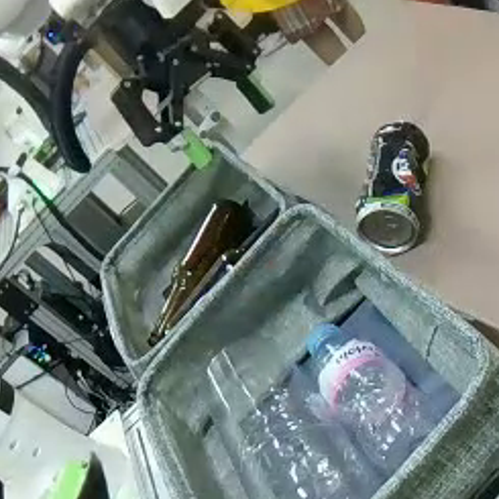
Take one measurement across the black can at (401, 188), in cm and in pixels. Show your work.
Real size ≈ 5.3 cm
Opposite edges: (366, 186), (425, 190)
Size in pixels = √((425 - 366)² + (190 - 186)²) = 59 px
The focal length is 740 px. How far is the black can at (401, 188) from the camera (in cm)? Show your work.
Depth = focal length × real size / size in pixels = 740 × 5.3 / 59 = 66.5 cm
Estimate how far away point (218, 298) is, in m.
0.611
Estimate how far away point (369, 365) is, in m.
0.527
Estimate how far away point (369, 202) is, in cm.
64.2
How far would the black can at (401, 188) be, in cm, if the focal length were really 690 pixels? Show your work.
Depth = focal length × real size / size in pixels = 690 × 5.3 / 59 = 62.0 cm
